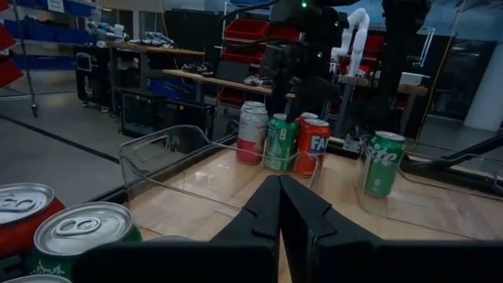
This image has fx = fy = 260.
Query: What's the distance from my viewpoint to the red can near (30, 203) in mm? Just the number.
Result: 181
Query: Depth reading at the green soda can near (281, 132) in mm? Just the number.
Result: 534
Query: Can you confirm the green soda can near (281, 132) lies to the right of the end effector?
Result: yes
Query: What's the lateral misalignment of the red can near (30, 203) relative to the jaws in mm? Just the number. Positive means right.
Result: -170
